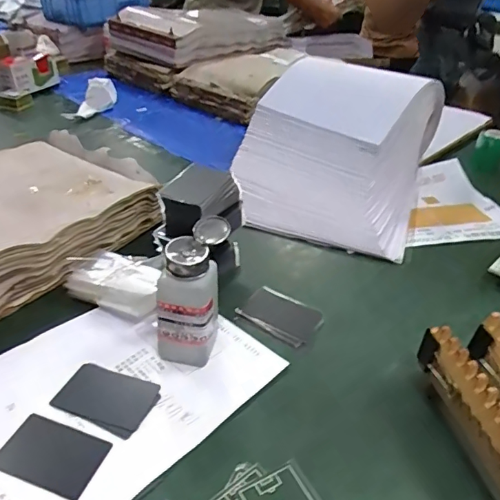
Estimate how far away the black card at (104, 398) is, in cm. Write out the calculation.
Edge pixels: (64, 385), (149, 411)
True size ≈ 8.5 cm
Size in pixels = √((149 - 64)² + (411 - 385)²) = 89 px
Focal length ≈ 470 px
Depth = focal length × true size / size in pixels = 470 × 8.5 / 89 = 44.9 cm
